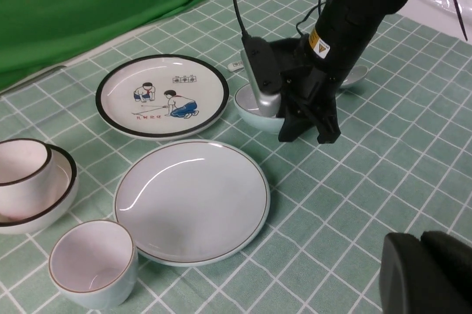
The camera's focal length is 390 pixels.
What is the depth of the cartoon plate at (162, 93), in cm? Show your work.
Actual span ≈ 18.7 cm
Edges: (95, 97), (228, 97)
Apparent span = 228 - 95 = 133 px
Depth = focal length × actual span / apparent span = 390 × 18.7 / 133 = 54.8 cm
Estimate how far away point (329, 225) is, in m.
0.47
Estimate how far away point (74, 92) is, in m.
0.60
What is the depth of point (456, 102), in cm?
64.6
